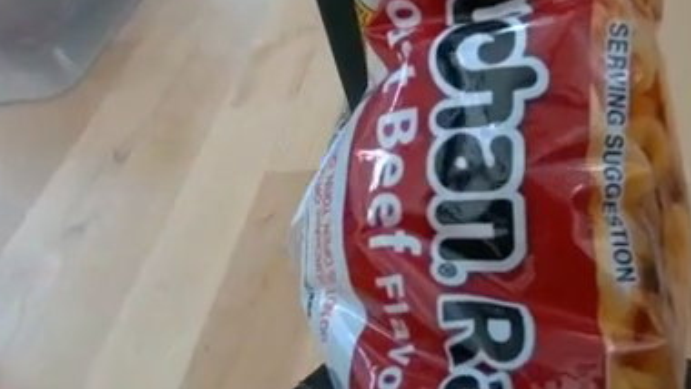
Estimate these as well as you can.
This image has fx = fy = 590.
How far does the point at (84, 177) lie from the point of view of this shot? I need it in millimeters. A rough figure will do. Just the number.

353

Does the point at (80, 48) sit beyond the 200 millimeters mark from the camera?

yep

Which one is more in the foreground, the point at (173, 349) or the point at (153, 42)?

point at (173, 349)

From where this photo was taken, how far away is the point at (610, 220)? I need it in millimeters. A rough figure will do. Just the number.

58

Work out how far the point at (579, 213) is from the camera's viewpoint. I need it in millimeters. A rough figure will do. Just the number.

59

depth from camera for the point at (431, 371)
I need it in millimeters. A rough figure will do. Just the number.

61

